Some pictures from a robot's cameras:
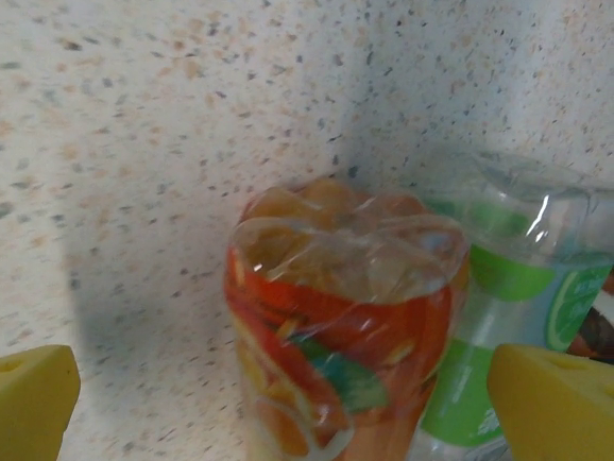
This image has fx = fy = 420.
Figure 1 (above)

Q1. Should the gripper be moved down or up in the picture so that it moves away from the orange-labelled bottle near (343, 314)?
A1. down

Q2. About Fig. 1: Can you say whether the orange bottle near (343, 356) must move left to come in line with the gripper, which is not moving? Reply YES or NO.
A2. YES

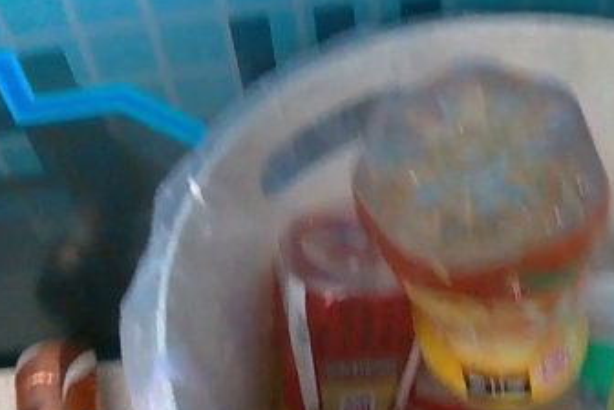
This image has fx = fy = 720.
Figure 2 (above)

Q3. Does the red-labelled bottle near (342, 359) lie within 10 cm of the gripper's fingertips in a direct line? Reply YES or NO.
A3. NO

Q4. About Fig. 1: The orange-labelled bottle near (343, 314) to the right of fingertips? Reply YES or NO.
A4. YES

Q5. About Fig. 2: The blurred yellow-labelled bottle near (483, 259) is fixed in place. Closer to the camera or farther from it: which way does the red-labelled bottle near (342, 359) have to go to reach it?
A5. closer

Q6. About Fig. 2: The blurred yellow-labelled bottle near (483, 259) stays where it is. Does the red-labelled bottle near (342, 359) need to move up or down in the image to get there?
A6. up

